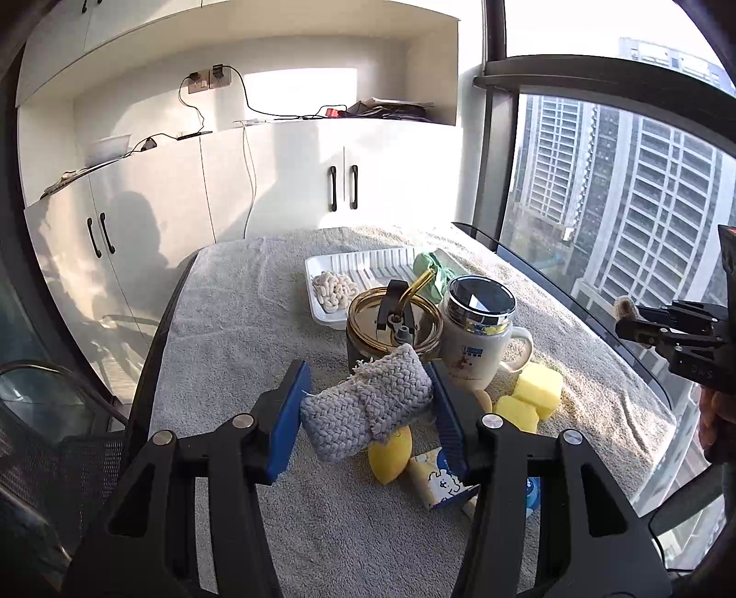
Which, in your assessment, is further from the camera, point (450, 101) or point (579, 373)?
point (450, 101)

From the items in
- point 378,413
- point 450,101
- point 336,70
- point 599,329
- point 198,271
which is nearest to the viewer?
point 378,413

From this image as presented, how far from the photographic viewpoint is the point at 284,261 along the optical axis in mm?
563

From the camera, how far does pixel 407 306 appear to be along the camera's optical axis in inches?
10.47

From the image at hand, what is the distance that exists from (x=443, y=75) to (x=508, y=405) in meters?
0.980

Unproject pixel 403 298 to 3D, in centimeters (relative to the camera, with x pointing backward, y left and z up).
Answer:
(-26.6, -3.6, -0.4)

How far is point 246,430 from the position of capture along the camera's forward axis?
0.069 m

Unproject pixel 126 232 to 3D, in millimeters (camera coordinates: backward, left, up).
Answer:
(-592, 694, 181)

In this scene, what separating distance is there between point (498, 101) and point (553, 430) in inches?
34.59

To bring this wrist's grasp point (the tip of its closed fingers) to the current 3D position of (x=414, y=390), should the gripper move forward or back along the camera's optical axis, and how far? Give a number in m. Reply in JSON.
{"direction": "back", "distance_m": 0.032}

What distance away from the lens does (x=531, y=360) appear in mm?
338

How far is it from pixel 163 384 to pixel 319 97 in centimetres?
109.6

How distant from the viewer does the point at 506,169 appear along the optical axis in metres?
0.790

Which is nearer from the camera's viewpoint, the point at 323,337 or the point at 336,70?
the point at 323,337

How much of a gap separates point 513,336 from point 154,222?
0.863 m

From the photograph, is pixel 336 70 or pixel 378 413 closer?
pixel 378 413

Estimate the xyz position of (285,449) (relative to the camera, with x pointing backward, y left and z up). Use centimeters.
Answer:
(-7.4, 2.4, -4.7)

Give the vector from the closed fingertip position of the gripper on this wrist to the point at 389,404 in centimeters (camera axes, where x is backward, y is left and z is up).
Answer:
(3.5, -0.9, -0.4)

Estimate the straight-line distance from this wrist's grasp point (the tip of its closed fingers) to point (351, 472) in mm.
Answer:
162

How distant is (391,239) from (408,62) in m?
0.872

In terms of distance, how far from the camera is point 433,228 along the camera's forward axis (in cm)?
73.5

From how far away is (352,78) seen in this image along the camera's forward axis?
90.4cm

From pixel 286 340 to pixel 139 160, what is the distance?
0.664 meters

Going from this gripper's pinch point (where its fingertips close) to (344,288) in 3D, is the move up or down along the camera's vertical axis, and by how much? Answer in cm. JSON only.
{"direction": "up", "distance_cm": 4.3}

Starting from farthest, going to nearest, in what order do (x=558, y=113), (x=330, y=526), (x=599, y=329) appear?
(x=558, y=113) → (x=599, y=329) → (x=330, y=526)

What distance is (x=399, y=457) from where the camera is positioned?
212 millimetres

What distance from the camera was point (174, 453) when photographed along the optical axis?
2.14 inches
